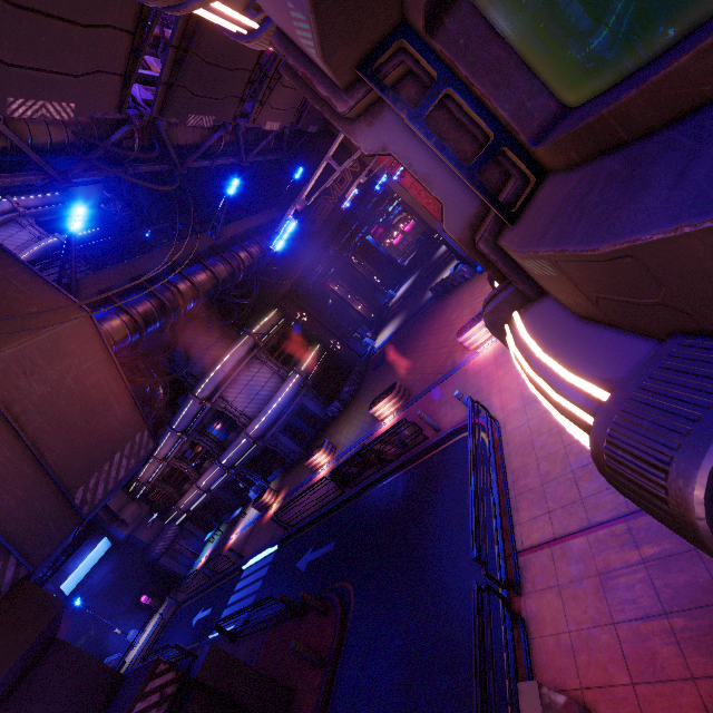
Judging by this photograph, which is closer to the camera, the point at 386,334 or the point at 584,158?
the point at 584,158

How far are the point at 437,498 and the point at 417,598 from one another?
2793mm

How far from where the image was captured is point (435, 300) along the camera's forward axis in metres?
26.9

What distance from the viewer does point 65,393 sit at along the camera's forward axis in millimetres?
9195

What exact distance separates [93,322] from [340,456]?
13.7 meters

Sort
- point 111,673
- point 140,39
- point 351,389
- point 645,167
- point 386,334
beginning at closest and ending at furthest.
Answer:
point 645,167
point 140,39
point 111,673
point 351,389
point 386,334

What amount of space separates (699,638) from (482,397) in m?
8.08

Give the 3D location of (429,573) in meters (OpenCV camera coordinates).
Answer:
(1.85, 5.48, 9.02)

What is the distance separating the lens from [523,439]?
30.3 feet

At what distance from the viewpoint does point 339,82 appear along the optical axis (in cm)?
255

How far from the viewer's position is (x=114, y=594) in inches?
1237

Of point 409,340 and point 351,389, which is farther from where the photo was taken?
point 351,389

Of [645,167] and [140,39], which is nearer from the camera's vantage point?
[645,167]

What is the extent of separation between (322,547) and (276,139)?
21343 mm

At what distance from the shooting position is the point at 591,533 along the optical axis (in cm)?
630

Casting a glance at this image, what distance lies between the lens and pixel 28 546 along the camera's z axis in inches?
335

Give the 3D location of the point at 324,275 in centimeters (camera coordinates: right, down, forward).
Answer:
(-295, -751, 3316)

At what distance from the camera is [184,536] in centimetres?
3409

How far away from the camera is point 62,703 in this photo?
7922mm

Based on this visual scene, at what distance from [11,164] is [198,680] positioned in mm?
19205

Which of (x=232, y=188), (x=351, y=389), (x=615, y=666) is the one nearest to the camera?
(x=615, y=666)

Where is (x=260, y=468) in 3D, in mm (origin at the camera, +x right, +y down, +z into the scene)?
(-8059, 9363, 29812)

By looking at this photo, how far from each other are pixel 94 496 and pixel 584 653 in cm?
1176
